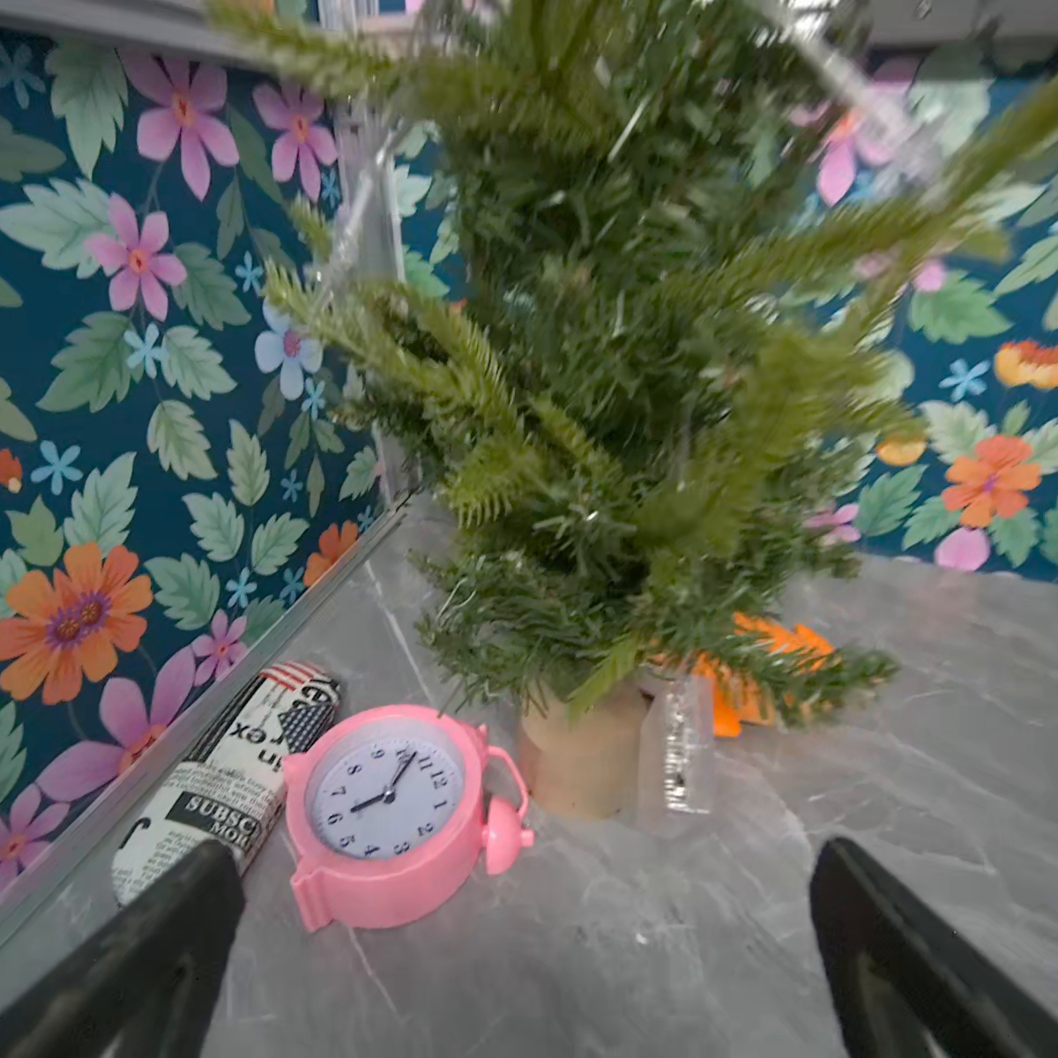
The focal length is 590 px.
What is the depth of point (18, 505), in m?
0.338
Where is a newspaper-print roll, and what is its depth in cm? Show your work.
Pixel: (232, 778)
Edges: (183, 757), (273, 824)
Apparent size = √((273 - 183)² + (824 - 757)²) = 112 px
True size ≈ 6.3 cm
Depth = focal length · true size / apparent size = 590 · 6.3 / 112 = 33.2 cm
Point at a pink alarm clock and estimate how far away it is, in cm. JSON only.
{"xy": [389, 805], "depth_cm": 32.0}
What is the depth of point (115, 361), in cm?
37.8
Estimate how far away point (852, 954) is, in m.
0.085
